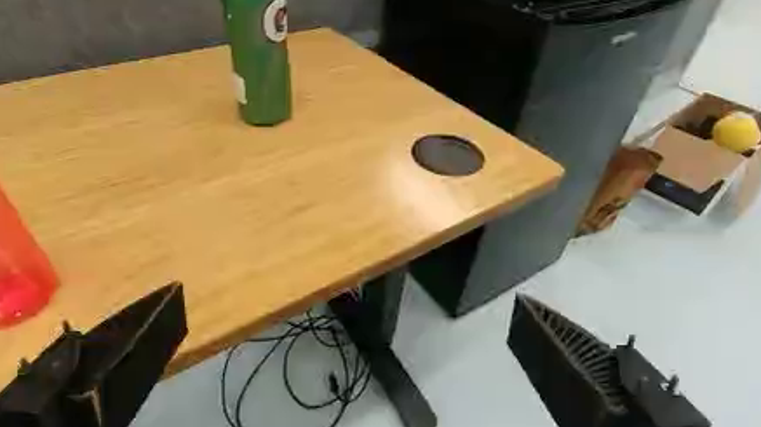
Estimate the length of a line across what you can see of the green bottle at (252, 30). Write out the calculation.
Real size ≈ 7.1 cm
Endpoints: (227, 33), (286, 26)
Apparent size = sqrt((286 - 227)^2 + (33 - 26)^2) = 59 px
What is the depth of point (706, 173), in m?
1.455
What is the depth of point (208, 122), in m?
0.586
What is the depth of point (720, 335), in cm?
117.7
